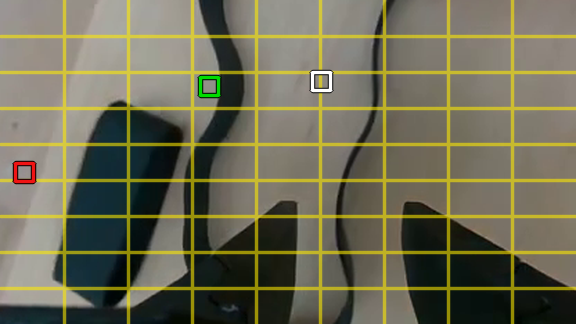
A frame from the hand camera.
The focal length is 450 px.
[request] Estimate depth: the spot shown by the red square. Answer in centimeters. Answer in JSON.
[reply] {"value_cm": 14.3}
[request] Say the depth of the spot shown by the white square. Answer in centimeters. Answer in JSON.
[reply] {"value_cm": 12.3}
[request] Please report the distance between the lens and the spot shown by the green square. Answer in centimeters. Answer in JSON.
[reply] {"value_cm": 12.9}
